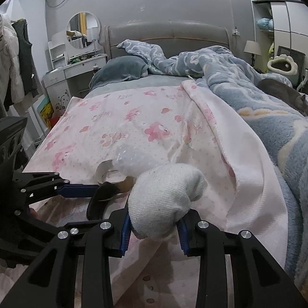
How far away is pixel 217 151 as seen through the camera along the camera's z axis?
0.547ft

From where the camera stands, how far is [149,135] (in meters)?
0.268

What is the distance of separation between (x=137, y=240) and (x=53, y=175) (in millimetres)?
137

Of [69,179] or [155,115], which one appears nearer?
[69,179]

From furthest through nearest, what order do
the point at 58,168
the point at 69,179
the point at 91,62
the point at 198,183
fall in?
the point at 91,62 > the point at 58,168 > the point at 69,179 > the point at 198,183

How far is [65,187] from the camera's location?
0.149 meters

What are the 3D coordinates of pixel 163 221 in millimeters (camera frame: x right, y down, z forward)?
(6, 40, 80)

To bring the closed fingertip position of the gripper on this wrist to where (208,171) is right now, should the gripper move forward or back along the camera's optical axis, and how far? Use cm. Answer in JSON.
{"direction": "forward", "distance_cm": 4.3}

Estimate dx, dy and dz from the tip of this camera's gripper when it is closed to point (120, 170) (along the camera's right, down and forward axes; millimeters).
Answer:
(-38, -24, 30)

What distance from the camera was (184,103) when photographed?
35.0 cm

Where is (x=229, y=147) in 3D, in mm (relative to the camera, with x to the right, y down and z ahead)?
(79, -7, 139)

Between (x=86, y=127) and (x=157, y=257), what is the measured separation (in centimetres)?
32.8

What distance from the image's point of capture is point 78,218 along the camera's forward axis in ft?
0.480

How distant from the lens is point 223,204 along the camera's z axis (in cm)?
13.8

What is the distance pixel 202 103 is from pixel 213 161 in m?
0.117

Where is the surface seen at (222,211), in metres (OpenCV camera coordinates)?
(0.073, 0.061, 0.133)

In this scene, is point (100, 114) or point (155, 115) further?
point (100, 114)

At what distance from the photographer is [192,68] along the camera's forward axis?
64.5cm

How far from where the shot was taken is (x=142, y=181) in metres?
0.098

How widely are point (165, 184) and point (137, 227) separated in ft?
0.107

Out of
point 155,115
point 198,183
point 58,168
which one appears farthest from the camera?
point 155,115

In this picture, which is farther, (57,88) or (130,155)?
(57,88)

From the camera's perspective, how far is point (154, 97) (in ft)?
1.458

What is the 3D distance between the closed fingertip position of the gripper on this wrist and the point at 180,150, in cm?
9.4

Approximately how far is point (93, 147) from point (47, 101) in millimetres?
1617

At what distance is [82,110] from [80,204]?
0.398m

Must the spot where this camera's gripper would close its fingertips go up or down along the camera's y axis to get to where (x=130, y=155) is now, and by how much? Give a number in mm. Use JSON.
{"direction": "up", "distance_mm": 40}
